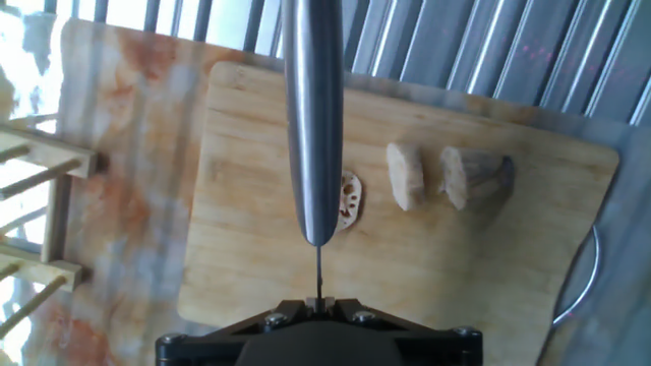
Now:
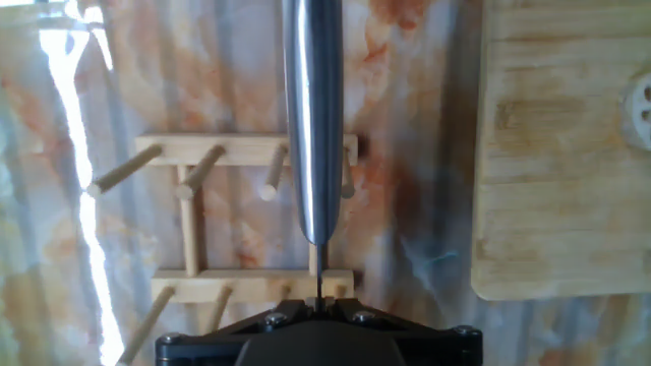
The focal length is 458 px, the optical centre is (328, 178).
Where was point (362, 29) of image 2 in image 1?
[114, 69]
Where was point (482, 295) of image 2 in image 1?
[180, 313]
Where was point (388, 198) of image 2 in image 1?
[121, 213]
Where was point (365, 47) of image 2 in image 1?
[114, 83]
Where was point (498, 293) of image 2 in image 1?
[195, 315]
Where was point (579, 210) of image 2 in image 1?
[269, 263]
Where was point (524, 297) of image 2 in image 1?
[216, 324]
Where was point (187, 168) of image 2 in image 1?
out of view
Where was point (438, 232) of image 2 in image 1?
[161, 252]
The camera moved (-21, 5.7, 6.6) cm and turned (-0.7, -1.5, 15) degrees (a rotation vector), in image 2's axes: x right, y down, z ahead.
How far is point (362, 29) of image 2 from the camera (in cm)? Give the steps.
In image 1: (114, 69)
Lens distortion: small
Without the rotation = (114, 69) rotated by (0.7, 1.5, -15) degrees = (107, 122)
Shift in x = 107 − 362 = -255 px
Pixels from centre = 107 − 328 = -221 px
Depth = (focal length × move right − pixels from centre × move ahead) ÷ shift = (458 × (-21) − (-221) × 6.6) ÷ (-255) = (-9618 − (-1458.6)) ÷ (-255) = -8159.4 ÷ (-255) = 32.0 cm
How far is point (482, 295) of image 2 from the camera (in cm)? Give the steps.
In image 1: (180, 313)
Lens distortion: small
Without the rotation = (180, 313) rotated by (0.7, 1.5, -15) degrees = (232, 338)
Shift in x = 232 − 482 = -250 px
Pixels from centre = 232 − 328 = -96 px
Depth = (focal length × move right − pixels from centre × move ahead) ÷ shift = (458 × (-21) − (-96) × 6.6) ÷ (-250) = (-9618 − (-633.6)) ÷ (-250) = -8984.4 ÷ (-250) = 35.9 cm
